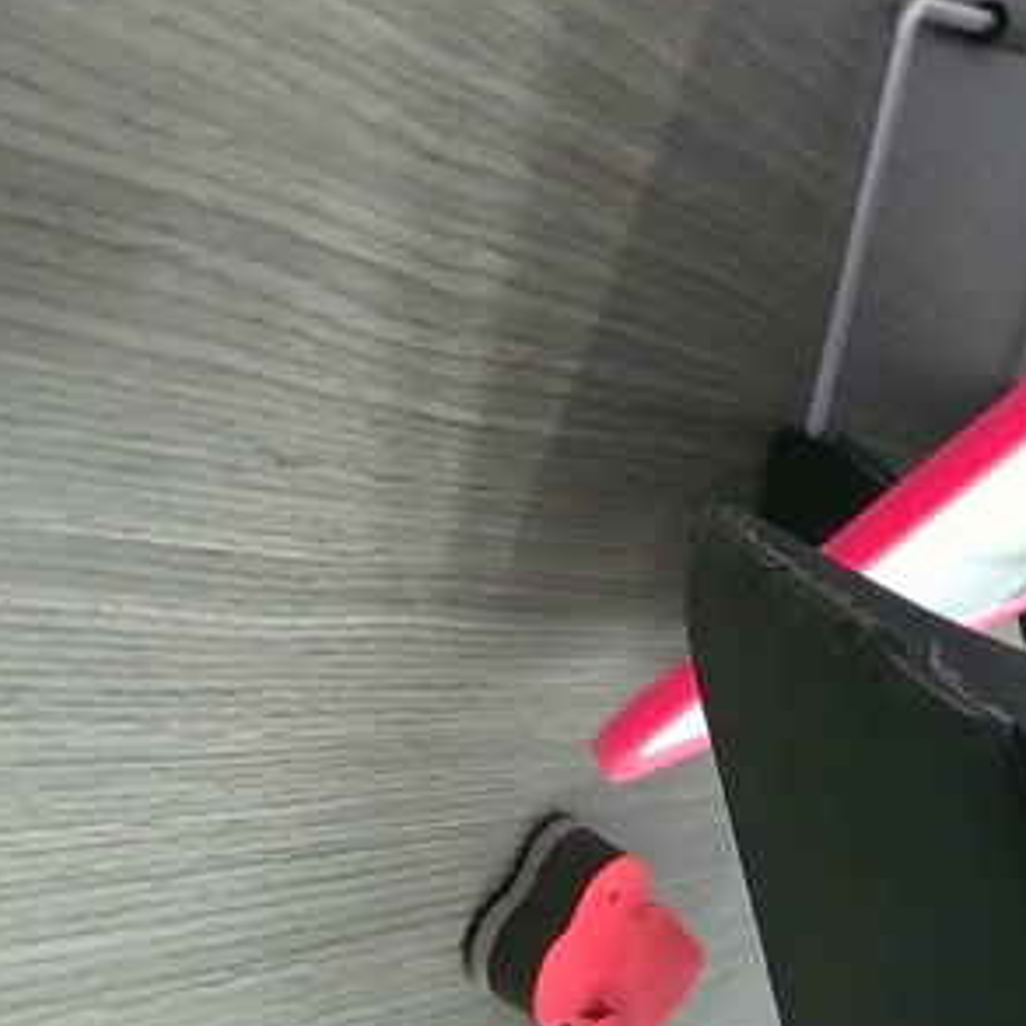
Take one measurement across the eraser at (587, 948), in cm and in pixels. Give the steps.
True size ≈ 3.7 cm
Endpoints: (537, 1022), (645, 863)
Apparent size = √((645 - 537)² + (1022 - 863)²) = 192 px
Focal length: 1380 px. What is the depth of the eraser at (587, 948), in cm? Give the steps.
Depth = focal length · true size / apparent size = 1380 · 3.7 / 192 = 26.6 cm
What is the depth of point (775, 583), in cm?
12.1
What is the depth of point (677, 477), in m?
0.28
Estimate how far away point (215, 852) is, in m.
0.21
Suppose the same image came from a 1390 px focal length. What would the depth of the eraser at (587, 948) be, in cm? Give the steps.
Depth = focal length · true size / apparent size = 1390 · 3.7 / 192 = 26.8 cm
